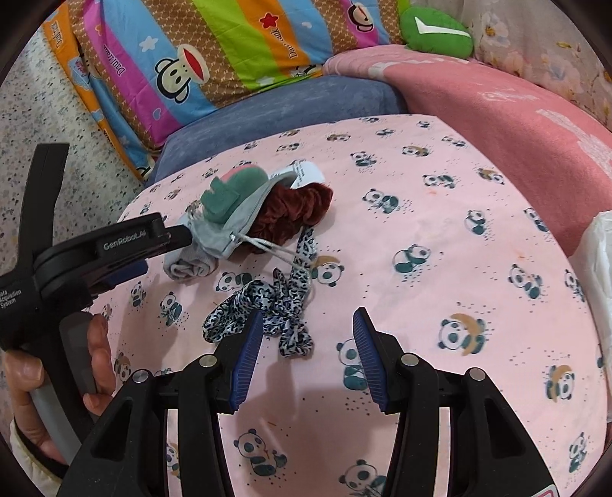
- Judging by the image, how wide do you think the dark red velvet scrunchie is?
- 4.7 cm
